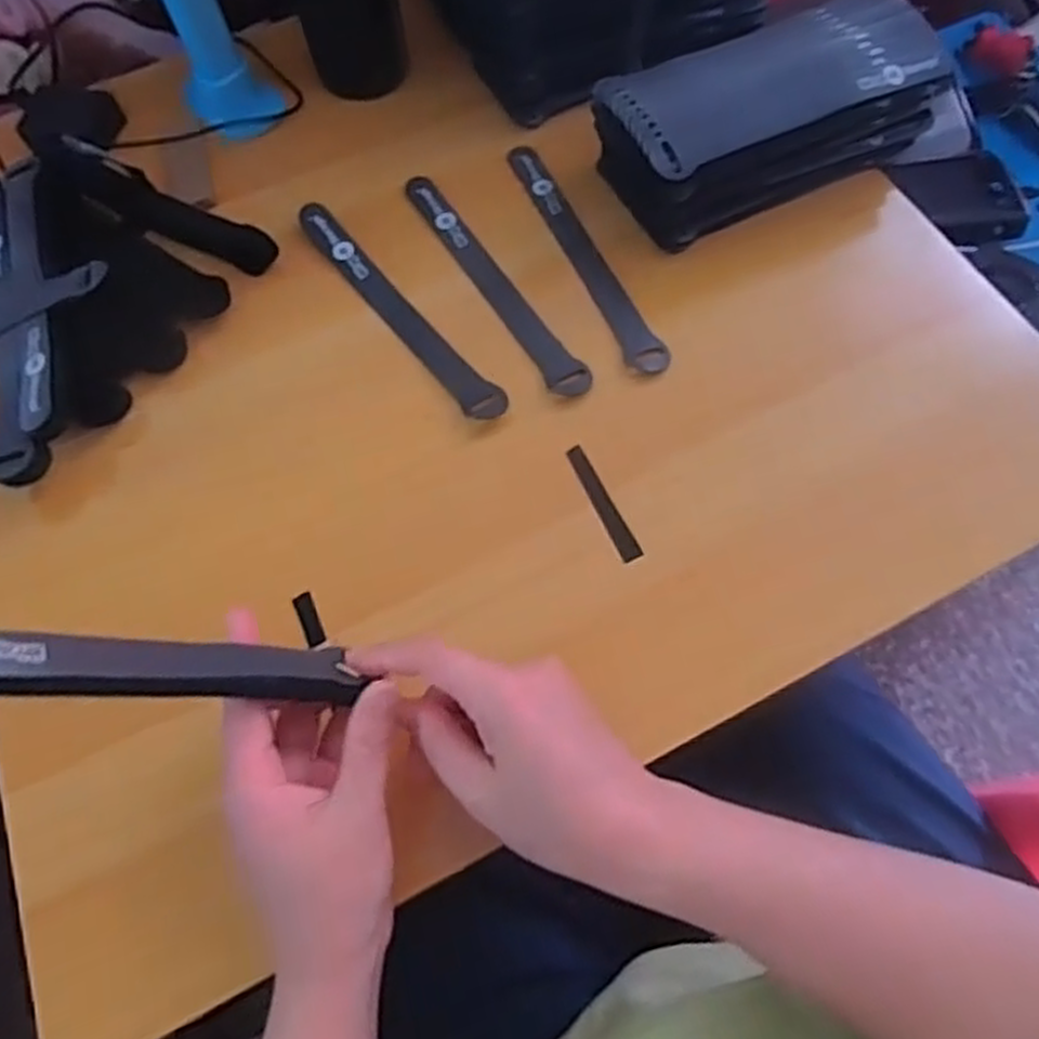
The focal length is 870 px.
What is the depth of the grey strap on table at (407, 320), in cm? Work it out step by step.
Opposite edges: (299, 212), (498, 418)
Physical span ~ 17.2 cm
Apparent span = sqrt((498 - 299)**2 + (418 - 212)**2) = 286 px
Distance from the camera = focal length * physical span / apparent span = 870 * 17.2 / 286 = 52.3 cm
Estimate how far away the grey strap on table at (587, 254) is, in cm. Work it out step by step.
Opposite edges: (509, 152), (658, 374)
Physical span ~ 16.8 cm
Apparent span = sqrt((658 - 509)**2 + (374 - 152)**2) = 267 px
Distance from the camera = focal length * physical span / apparent span = 870 * 16.8 / 267 = 54.7 cm
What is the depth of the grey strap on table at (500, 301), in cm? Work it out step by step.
Opposite edges: (407, 185), (582, 395)
Physical span ~ 16.8 cm
Apparent span = sqrt((582 - 407)**2 + (395 - 185)**2) = 273 px
Distance from the camera = focal length * physical span / apparent span = 870 * 16.8 / 273 = 53.5 cm
